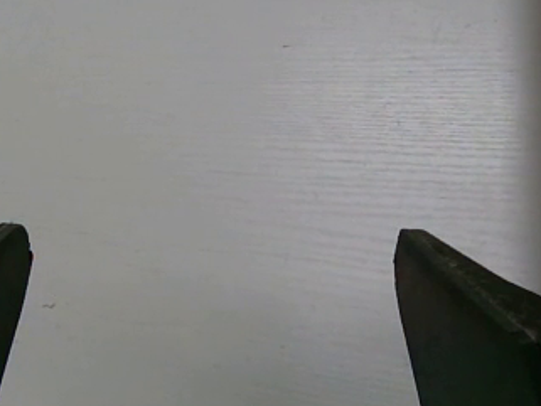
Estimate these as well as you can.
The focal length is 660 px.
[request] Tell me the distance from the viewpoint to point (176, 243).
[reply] Approx. 35.9 centimeters
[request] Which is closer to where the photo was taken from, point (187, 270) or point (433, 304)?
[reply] Point (433, 304)
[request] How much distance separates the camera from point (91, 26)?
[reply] Approx. 38.9 centimeters
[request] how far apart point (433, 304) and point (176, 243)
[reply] Approx. 24.9 centimeters
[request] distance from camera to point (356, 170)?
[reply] Approx. 34.8 centimeters
